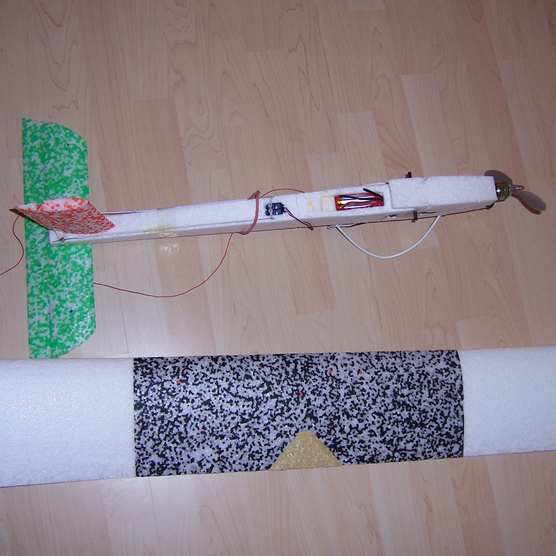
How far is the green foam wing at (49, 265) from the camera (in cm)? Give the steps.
Opposite edges: (52, 123), (61, 355)
Physical span ≈ 33.4 cm
Span in pixels = sqrt((61 - 52)^2 + (355 - 123)^2) = 232 px
Focal length ≈ 710 px
Distance from the camera = focal length * physical span / span in pixels = 710 * 33.4 / 232 = 102.2 cm
